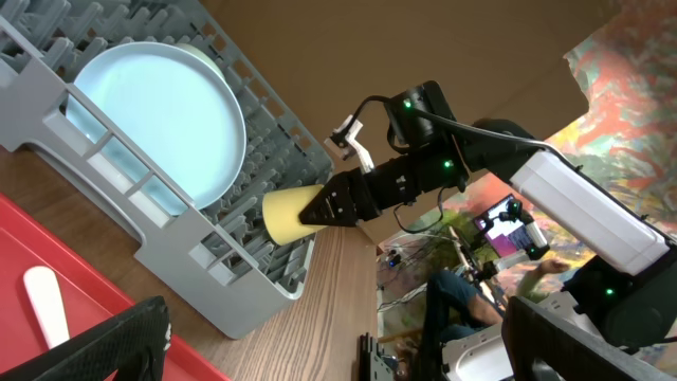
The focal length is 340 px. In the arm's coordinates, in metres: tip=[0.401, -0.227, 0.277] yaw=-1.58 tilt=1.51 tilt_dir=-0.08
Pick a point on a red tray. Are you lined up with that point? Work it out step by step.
Red tray: at (32, 248)
Where the gripper would land, going straight down: below the image
Offset right in the image ~ -0.088 m
Offset up in the image ~ 0.165 m
Image right, in the arm's axes = (cos(yaw), sin(yaw)) = (cos(-1.58), sin(-1.58)) = (-0.009, -1.000)
Image up, in the arm's axes = (-sin(yaw), cos(yaw)) = (1.000, -0.009)
Move = offset right * image right + offset up * image up = -0.088 * (-0.009, -1.000) + 0.165 * (1.000, -0.009) = (0.166, 0.087) m
Goal = tip + move = (0.401, -0.227) + (0.166, 0.087) = (0.567, -0.140) m
Distance to move = sqrt(0.166**2 + 0.087**2) = 0.187 m
Lined up (within 0.02 m)? 0.187 >= 0.02, so no
